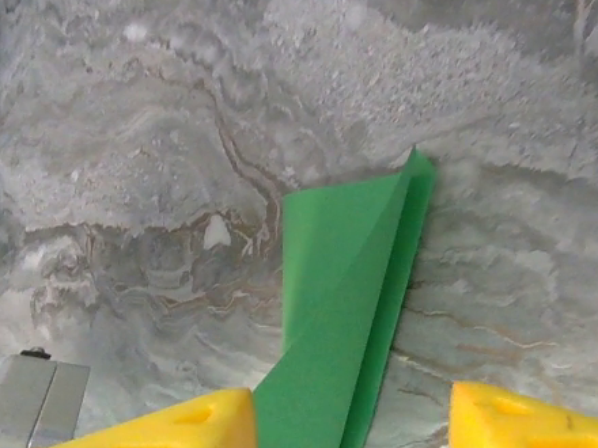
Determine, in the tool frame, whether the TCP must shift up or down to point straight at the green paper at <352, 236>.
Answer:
down
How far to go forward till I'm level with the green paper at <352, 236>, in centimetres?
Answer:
approx. 12.1 cm
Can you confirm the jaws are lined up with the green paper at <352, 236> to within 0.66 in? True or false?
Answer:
false
